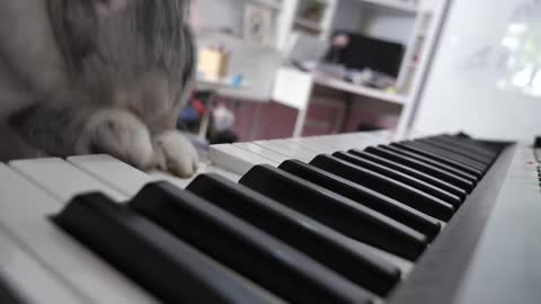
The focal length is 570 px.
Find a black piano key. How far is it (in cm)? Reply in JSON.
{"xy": [299, 231], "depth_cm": 20.6}
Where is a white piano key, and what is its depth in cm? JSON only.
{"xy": [133, 175], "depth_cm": 21.4}
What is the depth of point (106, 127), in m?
0.22
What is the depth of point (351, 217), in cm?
21.5
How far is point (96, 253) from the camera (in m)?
0.20
